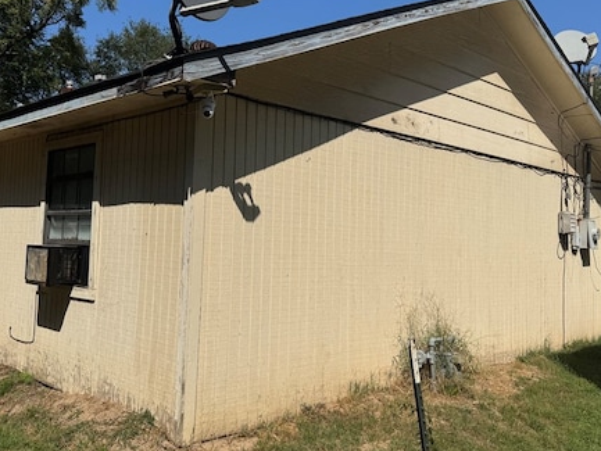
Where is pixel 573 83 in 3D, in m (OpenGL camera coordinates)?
(3.78, 1.97, -8.16)

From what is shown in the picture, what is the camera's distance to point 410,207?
253 inches

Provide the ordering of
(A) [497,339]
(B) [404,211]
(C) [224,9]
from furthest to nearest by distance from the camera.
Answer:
1. (A) [497,339]
2. (B) [404,211]
3. (C) [224,9]

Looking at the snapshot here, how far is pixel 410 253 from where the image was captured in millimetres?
6398

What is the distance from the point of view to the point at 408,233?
6.39 m

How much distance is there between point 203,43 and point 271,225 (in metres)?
1.61

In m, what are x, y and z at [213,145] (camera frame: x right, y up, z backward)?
(-0.69, 0.63, -4.43)

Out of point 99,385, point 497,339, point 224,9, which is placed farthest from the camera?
point 497,339

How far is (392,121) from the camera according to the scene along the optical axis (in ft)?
20.3

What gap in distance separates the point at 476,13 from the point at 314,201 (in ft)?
11.5

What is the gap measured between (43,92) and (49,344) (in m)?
17.8

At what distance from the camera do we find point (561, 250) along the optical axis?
9213 millimetres

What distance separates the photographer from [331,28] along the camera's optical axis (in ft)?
15.4

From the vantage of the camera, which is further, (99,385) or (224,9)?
(99,385)

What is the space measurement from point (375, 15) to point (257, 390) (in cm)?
343

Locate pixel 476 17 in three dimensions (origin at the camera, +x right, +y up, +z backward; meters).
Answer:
(2.13, 2.53, -7.01)

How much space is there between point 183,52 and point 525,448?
4.05m

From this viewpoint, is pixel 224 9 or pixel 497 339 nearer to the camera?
pixel 224 9

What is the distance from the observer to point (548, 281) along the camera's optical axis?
8.89 meters

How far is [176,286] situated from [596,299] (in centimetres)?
835

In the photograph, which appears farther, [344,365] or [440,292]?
[440,292]

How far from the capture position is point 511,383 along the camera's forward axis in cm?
672

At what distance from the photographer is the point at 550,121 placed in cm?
890
